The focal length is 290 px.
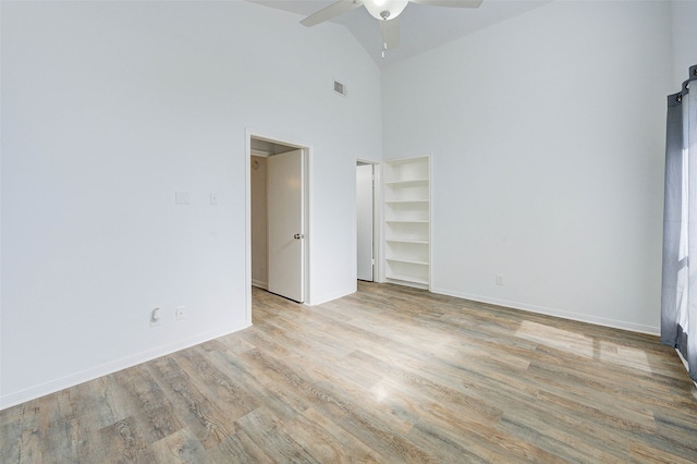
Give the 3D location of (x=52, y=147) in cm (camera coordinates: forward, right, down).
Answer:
(195, -199, -57)

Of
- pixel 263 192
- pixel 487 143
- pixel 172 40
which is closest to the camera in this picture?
pixel 172 40

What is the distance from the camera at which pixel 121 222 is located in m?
2.23

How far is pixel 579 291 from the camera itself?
3.19m

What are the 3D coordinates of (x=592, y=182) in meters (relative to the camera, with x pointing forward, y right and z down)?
(3.07, 2.60, -0.53)

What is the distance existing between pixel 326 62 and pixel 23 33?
111 inches

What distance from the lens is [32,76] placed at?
73.8 inches

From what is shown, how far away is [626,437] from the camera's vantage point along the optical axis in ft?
5.04

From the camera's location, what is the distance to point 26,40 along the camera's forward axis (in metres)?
1.85

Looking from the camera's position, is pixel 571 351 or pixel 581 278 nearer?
pixel 571 351

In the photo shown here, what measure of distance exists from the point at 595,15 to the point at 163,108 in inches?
170

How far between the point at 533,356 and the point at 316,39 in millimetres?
4167

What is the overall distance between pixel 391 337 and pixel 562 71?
3446 millimetres

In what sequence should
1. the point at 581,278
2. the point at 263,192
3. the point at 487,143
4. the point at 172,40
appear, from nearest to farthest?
1. the point at 172,40
2. the point at 581,278
3. the point at 487,143
4. the point at 263,192

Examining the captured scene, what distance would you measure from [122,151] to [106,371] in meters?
1.67

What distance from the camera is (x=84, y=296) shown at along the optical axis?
6.86 ft

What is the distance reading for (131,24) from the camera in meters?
2.25

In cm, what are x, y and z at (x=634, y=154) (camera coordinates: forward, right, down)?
(284, 281, -77)

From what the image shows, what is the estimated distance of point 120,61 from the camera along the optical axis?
2.21 m

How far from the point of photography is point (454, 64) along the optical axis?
3973mm

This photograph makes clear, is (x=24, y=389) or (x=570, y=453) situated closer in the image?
(x=570, y=453)

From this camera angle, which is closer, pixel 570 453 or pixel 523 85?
pixel 570 453

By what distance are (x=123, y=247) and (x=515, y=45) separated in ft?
15.2
